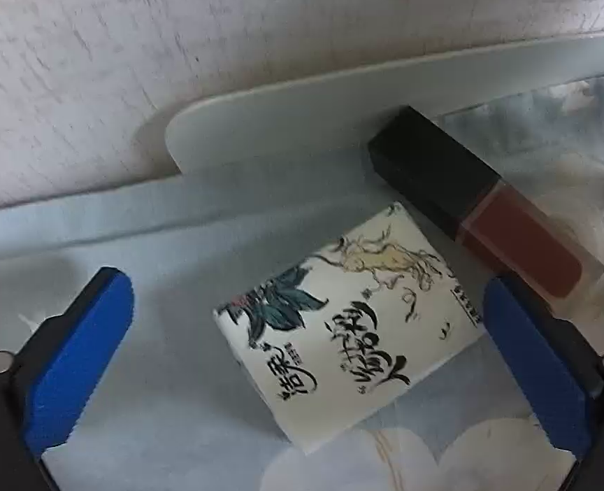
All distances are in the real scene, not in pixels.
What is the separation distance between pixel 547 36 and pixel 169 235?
6.59 inches

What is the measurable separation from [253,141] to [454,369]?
106mm

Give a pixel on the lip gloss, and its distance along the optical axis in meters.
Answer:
(485, 208), 0.131 meters

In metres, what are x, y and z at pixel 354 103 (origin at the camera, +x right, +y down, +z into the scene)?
(0.019, -0.051, 0.147)

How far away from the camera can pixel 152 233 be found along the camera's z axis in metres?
0.15

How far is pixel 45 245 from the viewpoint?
145 mm

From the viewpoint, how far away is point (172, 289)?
0.14m

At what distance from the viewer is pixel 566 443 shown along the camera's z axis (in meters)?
0.07

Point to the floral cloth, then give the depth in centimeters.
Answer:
(170,487), 11.9 centimeters

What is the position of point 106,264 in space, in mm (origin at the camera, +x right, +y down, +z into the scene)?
(-69, 8, 143)

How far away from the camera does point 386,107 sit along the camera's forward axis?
0.497 feet

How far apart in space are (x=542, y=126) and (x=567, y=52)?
1.42 inches

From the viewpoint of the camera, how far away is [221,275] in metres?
0.14

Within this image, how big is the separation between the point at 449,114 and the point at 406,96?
25mm

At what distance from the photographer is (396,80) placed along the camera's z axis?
14.2 cm

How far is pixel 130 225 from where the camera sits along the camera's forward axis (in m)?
0.15

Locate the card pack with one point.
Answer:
[349, 333]
